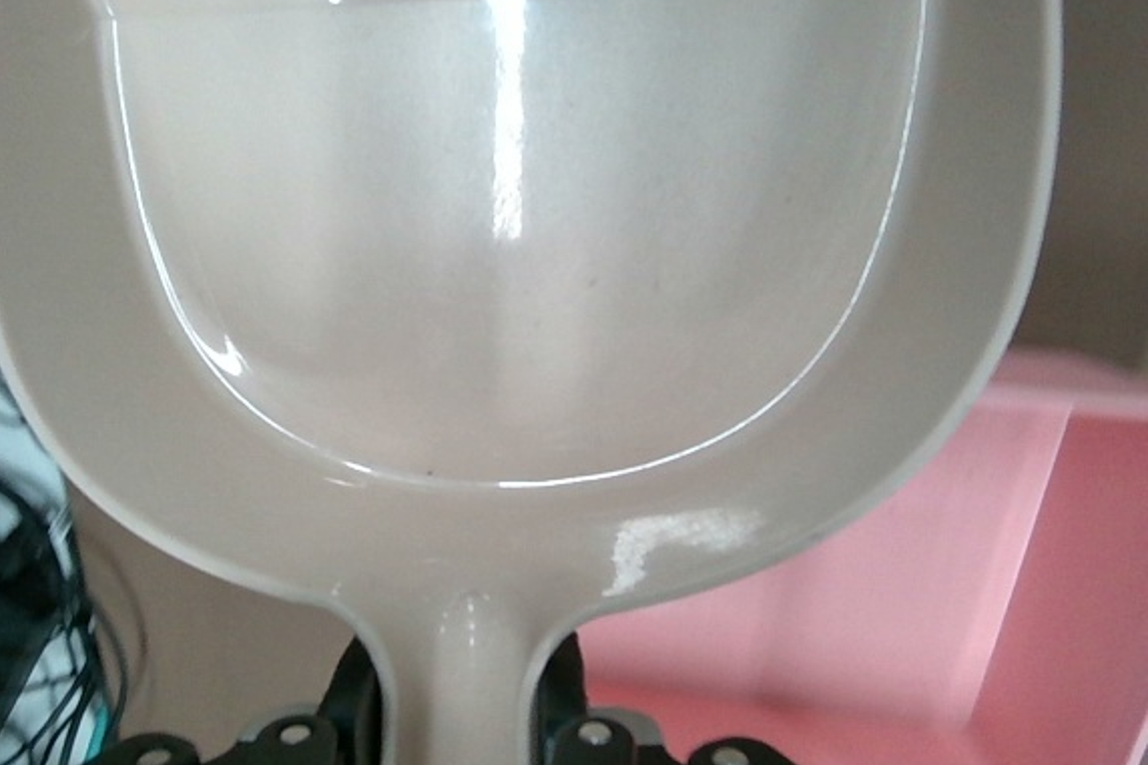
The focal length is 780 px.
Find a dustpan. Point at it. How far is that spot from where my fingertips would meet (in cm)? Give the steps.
Where the fingertips would meet: at (463, 702), depth ≈ 16.4 cm
Dustpan: at (506, 260), depth ≈ 19.0 cm
Forward = object depth − fingertip depth = 19.0 − 16.4 = 2.6 cm
Right of the fingertips ≈ 0.9 cm
Down from the fingertips ≈ -9.8 cm
Total distance = √(forward² + right² + down²) = √(2.6² + 0.9² + (-9.8)²) = 10.2 cm
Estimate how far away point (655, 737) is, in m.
0.126
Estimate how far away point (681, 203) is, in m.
0.187
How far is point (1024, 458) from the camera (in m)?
0.382
